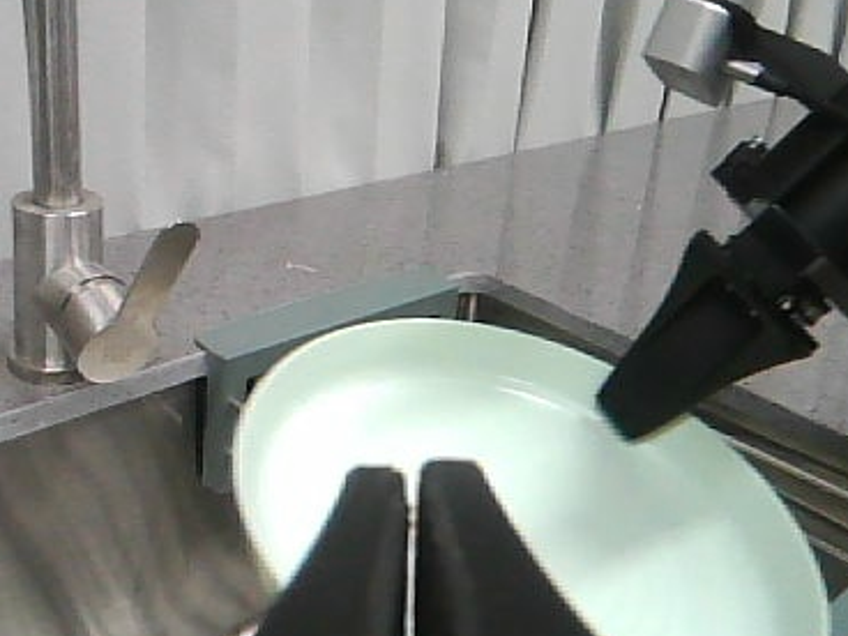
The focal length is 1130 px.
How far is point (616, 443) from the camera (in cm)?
41.1
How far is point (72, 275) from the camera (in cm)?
58.4
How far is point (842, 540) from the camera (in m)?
0.58
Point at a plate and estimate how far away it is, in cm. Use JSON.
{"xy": [579, 508], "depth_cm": 38.8}
